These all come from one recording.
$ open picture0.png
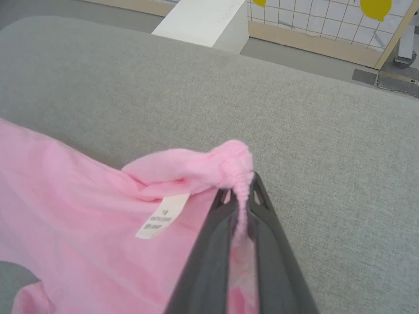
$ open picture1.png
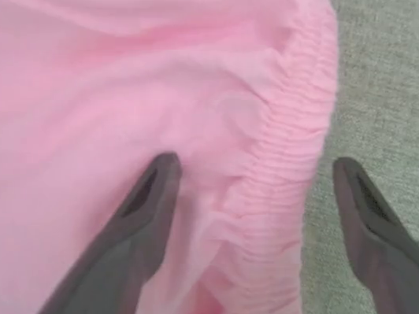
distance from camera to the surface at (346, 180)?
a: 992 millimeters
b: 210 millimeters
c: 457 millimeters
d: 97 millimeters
d
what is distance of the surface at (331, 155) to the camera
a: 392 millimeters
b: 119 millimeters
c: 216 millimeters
b
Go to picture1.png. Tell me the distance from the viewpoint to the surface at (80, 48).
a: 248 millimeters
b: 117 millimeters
b
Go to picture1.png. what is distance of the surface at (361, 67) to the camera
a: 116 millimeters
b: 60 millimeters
a
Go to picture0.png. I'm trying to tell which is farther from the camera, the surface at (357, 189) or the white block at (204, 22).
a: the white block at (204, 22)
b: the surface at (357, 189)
a
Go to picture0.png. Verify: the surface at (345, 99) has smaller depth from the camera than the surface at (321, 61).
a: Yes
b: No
a
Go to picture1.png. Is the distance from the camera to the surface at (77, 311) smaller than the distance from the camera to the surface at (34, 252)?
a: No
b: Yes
b
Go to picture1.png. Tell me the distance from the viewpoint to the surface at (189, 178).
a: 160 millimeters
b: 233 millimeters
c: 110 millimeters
c
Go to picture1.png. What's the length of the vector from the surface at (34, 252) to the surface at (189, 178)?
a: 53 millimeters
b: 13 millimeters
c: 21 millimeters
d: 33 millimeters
a
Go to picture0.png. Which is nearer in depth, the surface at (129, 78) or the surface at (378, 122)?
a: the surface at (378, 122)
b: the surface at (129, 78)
a
